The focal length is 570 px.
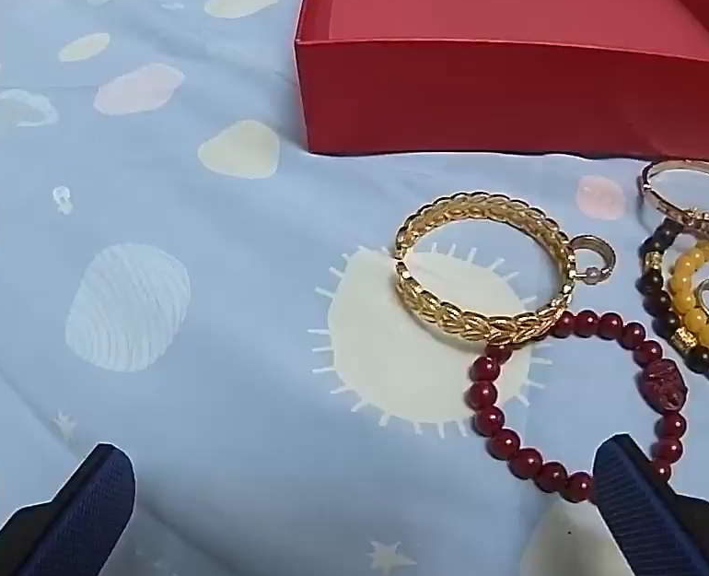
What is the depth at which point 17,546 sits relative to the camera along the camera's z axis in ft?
0.23

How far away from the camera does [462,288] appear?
0.17 metres

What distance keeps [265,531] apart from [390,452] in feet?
0.12

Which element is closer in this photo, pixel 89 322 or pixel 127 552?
pixel 127 552

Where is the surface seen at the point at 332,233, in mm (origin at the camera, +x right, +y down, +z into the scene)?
(-7, -18, 188)

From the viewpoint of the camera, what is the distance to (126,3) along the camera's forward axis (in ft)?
1.05

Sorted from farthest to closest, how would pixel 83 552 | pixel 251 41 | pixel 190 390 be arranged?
pixel 251 41 → pixel 190 390 → pixel 83 552

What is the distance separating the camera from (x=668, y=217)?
18.1 cm

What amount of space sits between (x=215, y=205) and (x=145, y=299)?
45 millimetres

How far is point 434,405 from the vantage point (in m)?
0.15

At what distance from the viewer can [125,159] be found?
21.8 centimetres

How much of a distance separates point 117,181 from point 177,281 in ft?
0.21

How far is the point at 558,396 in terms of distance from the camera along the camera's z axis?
0.490 feet

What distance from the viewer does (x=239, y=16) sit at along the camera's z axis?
29.3 cm

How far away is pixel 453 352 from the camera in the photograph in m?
0.16

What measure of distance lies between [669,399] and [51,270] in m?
0.21

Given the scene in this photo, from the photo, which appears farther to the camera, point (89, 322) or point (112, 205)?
point (112, 205)

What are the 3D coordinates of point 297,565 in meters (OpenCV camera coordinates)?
(-0.014, 0.067, 0.125)

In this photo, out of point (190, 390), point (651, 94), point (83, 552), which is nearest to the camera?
point (83, 552)

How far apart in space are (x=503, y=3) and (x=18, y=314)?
29.2 cm

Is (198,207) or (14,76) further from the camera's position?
(14,76)

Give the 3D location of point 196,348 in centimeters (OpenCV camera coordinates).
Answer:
(-4.7, 1.8, 16.3)

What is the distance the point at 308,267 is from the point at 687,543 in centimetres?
13.6
